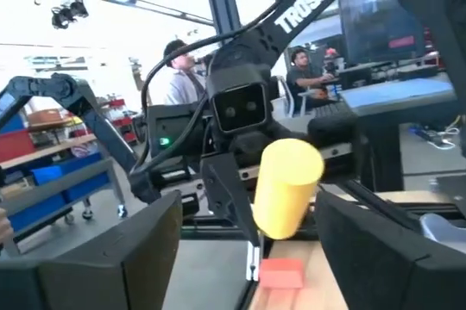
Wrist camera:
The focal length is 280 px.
### How far away is the red bar block at (282, 270) from the hand's fingertips (inches)? Digits only.
13.3

### Relative to the gripper, how far over to the left or right is the yellow cylinder at (292, 162) (inches)?
0.8 right

### what's the forward distance to the yellow cylinder at (292, 162) from the fingertips along the approach axis
Report lengths in inches. Digits only.
0.9

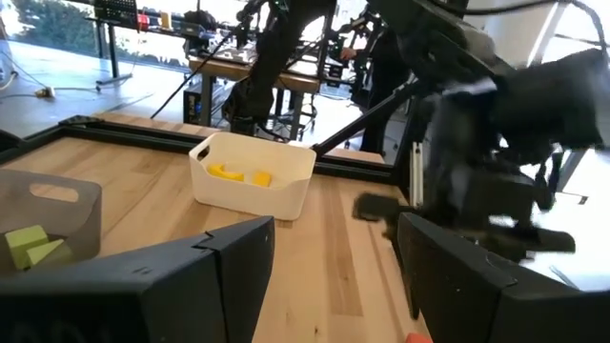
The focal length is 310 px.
### How far away is the light green cube at (29, 237) from the hand's fingertips (inches)? Digits only.
15.0

